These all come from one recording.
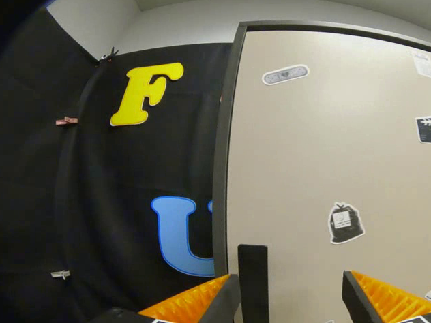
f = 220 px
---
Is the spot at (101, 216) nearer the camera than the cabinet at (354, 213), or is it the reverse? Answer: the cabinet at (354, 213)
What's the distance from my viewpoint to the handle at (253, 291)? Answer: 9.0 inches
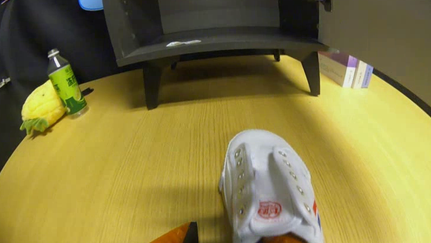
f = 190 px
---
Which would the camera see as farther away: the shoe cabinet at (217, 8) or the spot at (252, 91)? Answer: the shoe cabinet at (217, 8)
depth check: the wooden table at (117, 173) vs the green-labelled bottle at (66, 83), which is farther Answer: the green-labelled bottle
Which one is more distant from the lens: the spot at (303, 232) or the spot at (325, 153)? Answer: the spot at (325, 153)
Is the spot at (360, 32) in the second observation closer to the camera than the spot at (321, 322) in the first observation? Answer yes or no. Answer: yes
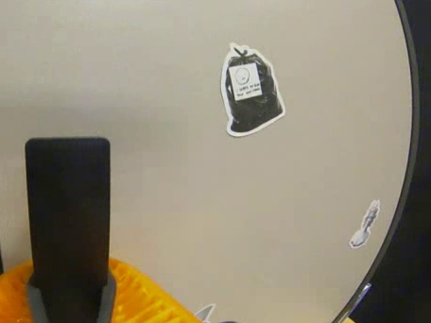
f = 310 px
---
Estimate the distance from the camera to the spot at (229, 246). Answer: 8.7 inches
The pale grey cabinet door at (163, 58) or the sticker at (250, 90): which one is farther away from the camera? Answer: the sticker
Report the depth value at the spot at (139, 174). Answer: 7.2 inches
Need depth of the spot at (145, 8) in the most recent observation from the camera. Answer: 6.6 inches
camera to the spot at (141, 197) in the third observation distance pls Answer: 7.4 inches
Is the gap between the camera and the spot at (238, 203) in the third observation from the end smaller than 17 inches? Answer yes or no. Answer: yes
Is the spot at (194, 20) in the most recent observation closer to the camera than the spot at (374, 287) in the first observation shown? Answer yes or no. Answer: no
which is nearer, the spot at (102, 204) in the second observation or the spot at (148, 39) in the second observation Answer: the spot at (102, 204) in the second observation
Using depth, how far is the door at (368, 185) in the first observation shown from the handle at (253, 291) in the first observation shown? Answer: 8.2 inches
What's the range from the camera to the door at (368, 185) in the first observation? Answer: 8.4 inches
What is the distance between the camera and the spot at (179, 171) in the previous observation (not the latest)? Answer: 8.7 inches
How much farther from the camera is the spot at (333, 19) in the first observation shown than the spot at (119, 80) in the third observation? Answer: 28.4 inches
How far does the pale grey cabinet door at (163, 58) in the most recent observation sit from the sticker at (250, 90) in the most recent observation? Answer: 2.6 inches
